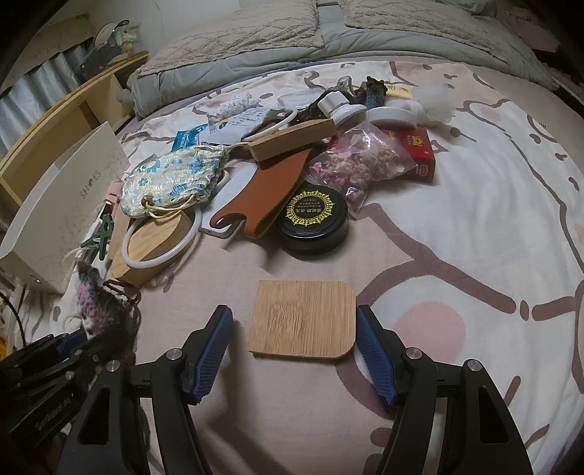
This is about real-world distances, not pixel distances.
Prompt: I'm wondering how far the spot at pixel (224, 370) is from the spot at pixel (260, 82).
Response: 45.6 cm.

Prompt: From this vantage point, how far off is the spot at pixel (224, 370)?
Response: 10.9 cm.

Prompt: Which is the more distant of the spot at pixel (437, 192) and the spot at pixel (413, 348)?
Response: The spot at pixel (437, 192).

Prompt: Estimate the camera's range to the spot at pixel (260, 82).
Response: 34.1 cm.

